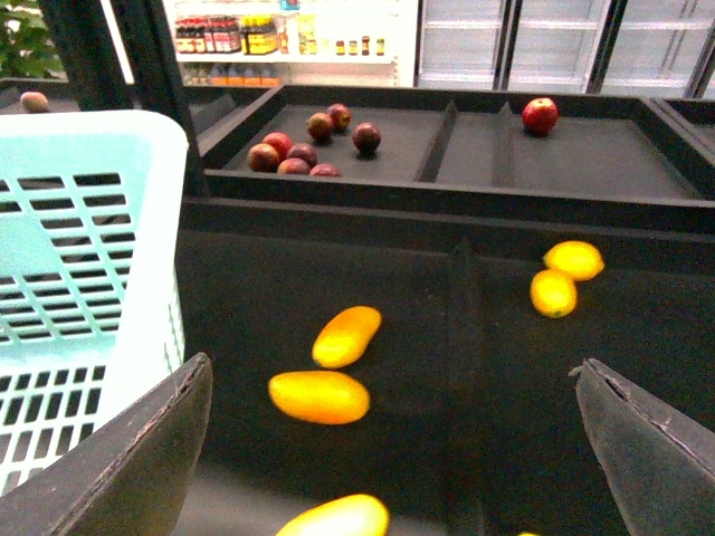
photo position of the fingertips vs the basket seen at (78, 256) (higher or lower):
lower
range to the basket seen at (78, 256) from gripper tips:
315 mm
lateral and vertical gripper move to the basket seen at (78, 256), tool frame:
left: 216 mm, then down: 83 mm
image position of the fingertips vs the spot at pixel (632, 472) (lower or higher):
higher
